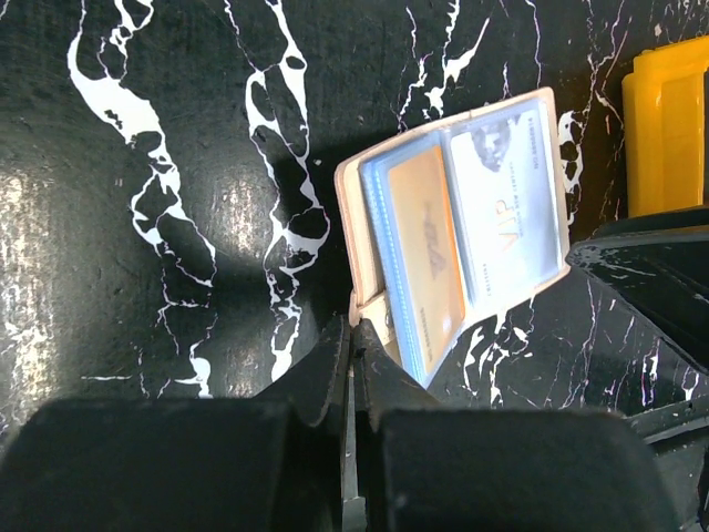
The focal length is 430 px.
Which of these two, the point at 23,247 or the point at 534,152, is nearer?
the point at 23,247

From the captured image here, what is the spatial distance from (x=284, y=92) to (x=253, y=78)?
0.040 feet

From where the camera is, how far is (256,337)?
177 mm

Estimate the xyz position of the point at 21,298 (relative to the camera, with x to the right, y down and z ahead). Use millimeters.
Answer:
(-109, 9, 139)

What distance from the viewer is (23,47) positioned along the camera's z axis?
128mm

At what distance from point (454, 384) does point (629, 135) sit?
17.1 centimetres

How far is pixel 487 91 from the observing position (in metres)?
0.205

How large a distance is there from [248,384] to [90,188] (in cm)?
9.4

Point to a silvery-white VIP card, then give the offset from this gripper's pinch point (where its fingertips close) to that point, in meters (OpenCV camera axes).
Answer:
(504,200), offset (0.074, -0.053, 0.061)

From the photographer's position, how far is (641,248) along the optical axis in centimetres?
19.0

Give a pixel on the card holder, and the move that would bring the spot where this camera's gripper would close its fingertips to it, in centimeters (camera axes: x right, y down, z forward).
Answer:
(460, 222), offset (5.0, -4.2, 5.2)

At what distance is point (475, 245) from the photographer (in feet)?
0.681

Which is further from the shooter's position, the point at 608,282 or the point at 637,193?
the point at 637,193

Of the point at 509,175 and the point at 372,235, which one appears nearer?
the point at 372,235

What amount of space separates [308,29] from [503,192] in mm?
114

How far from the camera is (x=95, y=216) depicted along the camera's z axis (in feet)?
0.472

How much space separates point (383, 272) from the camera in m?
0.149

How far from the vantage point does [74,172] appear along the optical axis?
139mm

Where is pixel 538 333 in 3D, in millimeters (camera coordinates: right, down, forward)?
(108, 37, 255)

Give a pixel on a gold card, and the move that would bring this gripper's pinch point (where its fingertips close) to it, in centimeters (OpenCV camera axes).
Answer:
(427, 255), offset (3.0, -2.5, 2.1)
